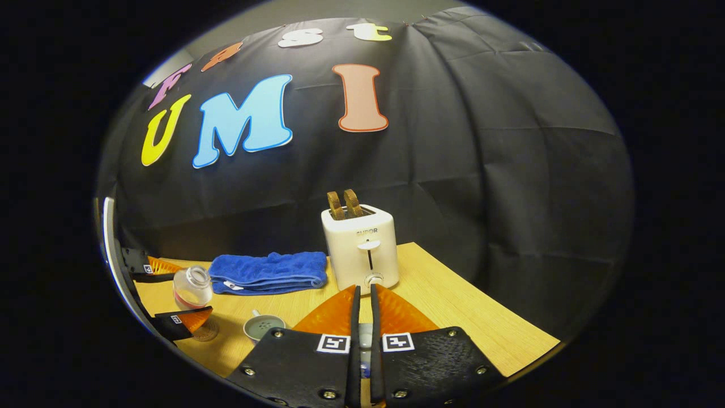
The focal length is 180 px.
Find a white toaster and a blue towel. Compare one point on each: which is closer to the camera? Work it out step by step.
White toaster: at (358, 237), depth ≈ 28.3 cm
Blue towel: at (275, 273), depth ≈ 36.1 cm
Comparison: 28.3 < 36.1
Closer to the camera: white toaster
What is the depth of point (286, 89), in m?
0.403
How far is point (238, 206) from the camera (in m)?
0.431
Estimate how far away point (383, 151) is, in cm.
52.0
